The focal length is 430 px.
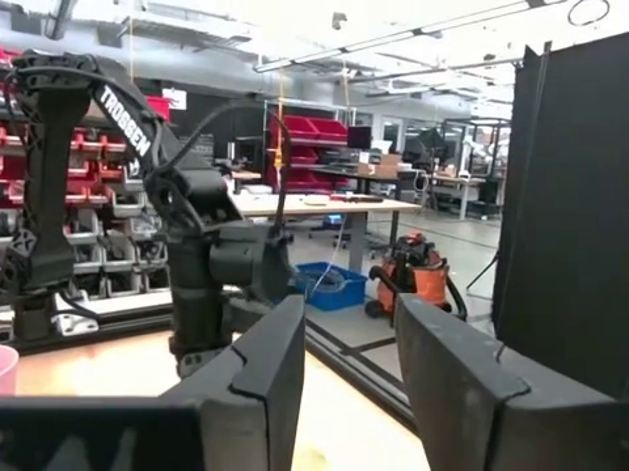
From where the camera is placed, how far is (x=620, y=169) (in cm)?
185.9

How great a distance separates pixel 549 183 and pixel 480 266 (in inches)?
82.91

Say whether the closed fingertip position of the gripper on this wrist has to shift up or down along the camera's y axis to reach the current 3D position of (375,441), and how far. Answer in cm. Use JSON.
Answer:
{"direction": "down", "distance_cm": 21.8}

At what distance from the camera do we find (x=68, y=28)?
185.35 inches

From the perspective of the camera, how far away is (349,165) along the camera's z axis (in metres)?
4.634

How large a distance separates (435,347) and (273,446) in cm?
3.4

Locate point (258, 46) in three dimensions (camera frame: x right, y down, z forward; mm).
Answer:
(-681, -2309, 5143)

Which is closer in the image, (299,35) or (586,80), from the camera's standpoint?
(586,80)

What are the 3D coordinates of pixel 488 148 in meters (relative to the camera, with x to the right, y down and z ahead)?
(2.356, -1.181, 5.767)

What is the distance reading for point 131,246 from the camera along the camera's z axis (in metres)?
2.189

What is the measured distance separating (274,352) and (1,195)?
2.601 metres

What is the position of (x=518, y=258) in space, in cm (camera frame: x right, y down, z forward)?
(119.8, 13.6, 249.7)

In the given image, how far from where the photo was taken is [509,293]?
257.5 cm

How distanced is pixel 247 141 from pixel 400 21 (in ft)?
7.093

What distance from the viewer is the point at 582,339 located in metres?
2.017

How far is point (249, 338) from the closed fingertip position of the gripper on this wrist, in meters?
0.037

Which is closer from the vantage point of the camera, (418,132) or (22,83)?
(22,83)

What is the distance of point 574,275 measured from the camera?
208.1cm

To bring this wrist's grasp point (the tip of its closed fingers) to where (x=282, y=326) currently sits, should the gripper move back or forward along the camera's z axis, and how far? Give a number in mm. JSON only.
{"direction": "back", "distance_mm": 25}

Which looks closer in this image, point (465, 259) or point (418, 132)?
point (465, 259)

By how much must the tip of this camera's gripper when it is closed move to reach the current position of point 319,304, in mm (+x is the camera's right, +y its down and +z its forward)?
(23, 466, 2872)

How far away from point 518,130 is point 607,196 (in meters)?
0.788

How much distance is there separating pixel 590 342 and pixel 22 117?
2.296m

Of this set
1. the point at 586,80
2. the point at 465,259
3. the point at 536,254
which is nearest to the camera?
the point at 586,80

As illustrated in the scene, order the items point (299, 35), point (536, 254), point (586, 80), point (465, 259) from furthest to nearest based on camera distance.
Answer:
point (299, 35), point (465, 259), point (536, 254), point (586, 80)

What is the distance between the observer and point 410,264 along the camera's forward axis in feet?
9.140

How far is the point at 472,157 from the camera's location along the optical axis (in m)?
5.771
